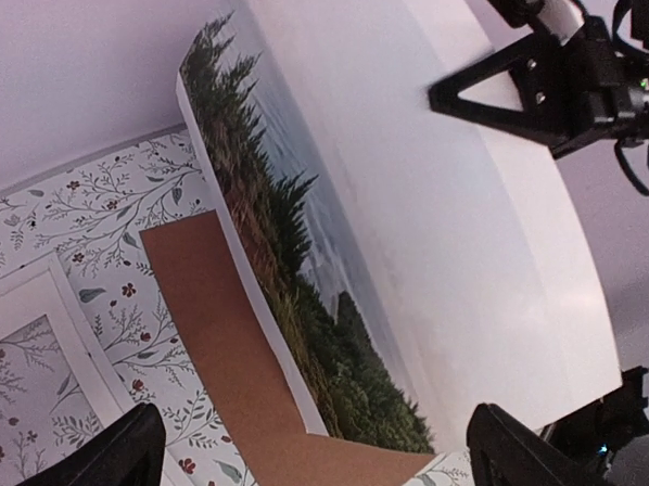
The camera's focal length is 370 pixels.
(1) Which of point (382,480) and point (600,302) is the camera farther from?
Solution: Point (382,480)
